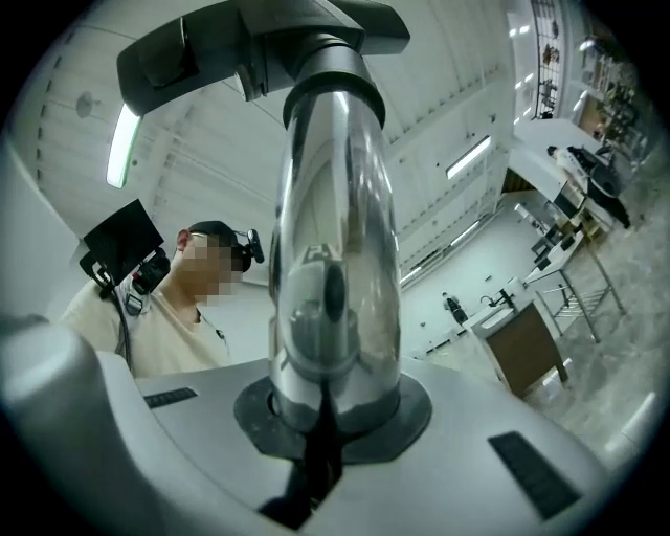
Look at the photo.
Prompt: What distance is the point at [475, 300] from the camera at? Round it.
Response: That's 429 cm.

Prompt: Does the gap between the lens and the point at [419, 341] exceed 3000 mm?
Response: yes

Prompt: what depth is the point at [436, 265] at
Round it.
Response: It's about 514 cm away.

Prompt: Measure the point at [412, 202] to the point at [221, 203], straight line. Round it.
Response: ~305 cm

